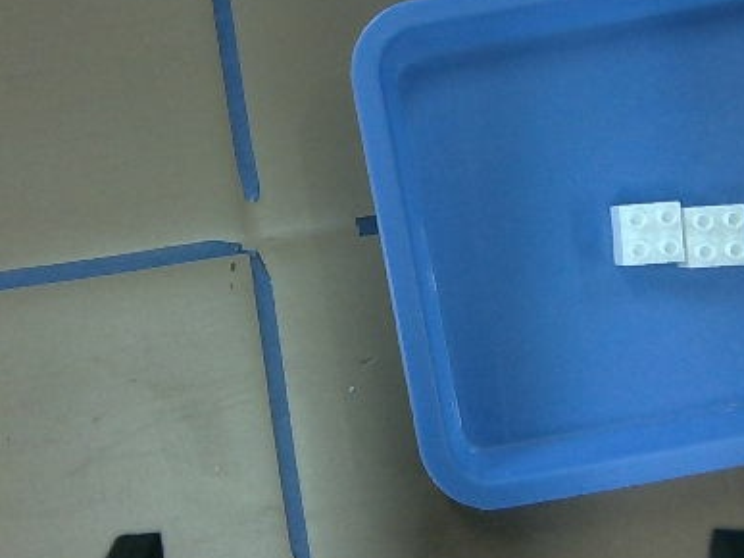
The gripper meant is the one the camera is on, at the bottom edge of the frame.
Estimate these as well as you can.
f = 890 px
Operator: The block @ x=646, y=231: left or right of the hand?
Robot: Right.
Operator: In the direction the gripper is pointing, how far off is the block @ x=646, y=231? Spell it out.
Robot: Three hundred twelve millimetres.
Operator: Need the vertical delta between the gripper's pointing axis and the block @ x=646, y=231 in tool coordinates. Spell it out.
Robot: Nineteen millimetres up.
